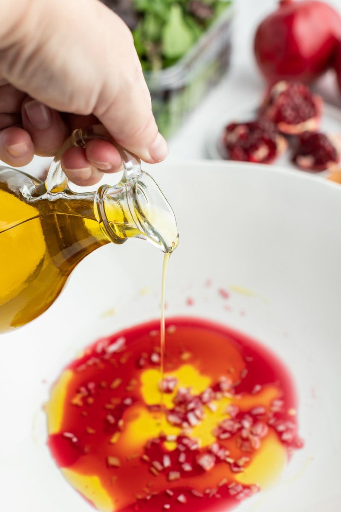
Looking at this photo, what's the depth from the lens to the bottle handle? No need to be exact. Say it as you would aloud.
Five hundred thirty-eight millimetres

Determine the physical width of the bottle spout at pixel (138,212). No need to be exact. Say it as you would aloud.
Forty-three millimetres

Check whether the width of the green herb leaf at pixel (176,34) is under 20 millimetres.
Nope

